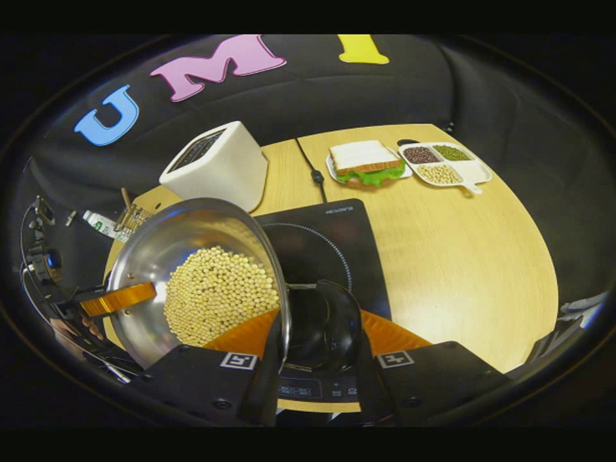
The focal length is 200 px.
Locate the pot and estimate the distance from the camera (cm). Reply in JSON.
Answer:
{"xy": [159, 250], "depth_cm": 20.1}

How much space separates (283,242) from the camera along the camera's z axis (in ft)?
0.731

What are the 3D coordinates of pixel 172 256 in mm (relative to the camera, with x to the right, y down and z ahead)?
(-183, 34, 209)

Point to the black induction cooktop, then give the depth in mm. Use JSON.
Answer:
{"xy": [339, 250], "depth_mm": 202}

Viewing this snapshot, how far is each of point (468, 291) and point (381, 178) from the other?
8.59 inches

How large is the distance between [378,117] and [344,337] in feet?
2.225

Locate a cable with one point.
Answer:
[314,172]

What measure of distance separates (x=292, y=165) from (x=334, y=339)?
0.350 metres

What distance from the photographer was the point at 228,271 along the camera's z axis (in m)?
0.196

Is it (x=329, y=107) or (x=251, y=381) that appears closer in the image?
(x=251, y=381)

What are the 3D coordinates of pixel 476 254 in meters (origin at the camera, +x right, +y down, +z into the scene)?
(0.228, 0.029, 0.181)

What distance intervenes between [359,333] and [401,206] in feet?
0.716

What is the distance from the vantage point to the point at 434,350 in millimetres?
55

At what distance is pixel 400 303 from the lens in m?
0.180

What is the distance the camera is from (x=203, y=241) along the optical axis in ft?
0.698

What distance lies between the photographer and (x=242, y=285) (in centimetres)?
18.4

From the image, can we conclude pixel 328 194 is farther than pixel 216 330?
Yes

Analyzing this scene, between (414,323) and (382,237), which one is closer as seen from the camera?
(414,323)

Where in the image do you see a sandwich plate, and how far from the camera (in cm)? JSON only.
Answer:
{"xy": [367, 163], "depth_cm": 25.8}

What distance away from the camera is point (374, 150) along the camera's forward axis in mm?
271

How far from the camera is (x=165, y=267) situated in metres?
0.205
